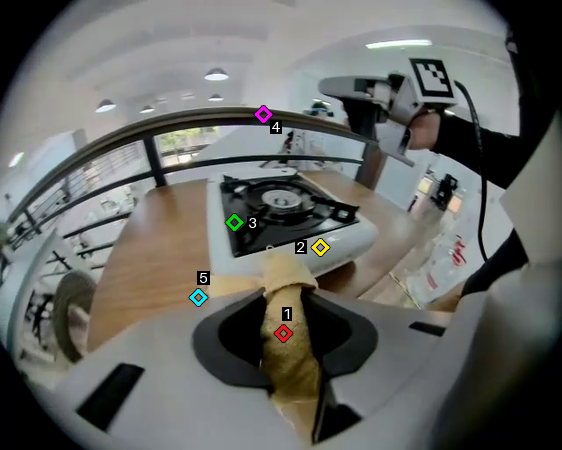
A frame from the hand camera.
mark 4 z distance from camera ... 498 mm
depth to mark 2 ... 159 mm
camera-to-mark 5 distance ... 161 mm
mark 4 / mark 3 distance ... 588 mm
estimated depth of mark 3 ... 181 mm
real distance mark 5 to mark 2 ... 190 mm
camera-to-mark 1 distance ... 69 mm
